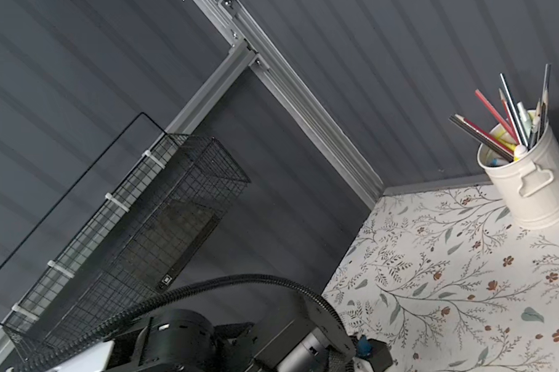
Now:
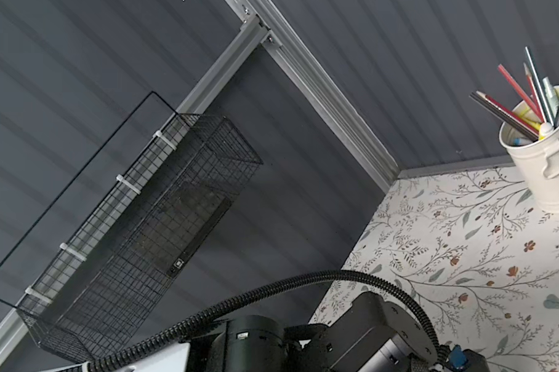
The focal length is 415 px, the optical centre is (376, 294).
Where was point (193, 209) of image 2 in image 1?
[181, 227]
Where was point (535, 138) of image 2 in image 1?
[511, 159]
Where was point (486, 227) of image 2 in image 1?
[467, 242]
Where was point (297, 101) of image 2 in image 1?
[284, 121]
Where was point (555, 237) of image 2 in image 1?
[532, 252]
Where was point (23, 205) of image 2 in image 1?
[11, 223]
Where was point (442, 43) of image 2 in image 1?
[423, 68]
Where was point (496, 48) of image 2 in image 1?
[474, 74]
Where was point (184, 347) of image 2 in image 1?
moved
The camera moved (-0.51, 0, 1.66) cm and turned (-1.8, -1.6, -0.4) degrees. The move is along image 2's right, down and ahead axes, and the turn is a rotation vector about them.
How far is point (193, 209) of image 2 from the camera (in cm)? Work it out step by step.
Match in image 1: (181, 227)
Lens distortion: small, but non-square pixels can throw off triangulation
Depth: about 61.3 cm
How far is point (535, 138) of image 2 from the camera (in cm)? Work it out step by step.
Match in image 1: (511, 159)
Lens distortion: small, but non-square pixels can throw off triangulation
Depth: about 52.4 cm
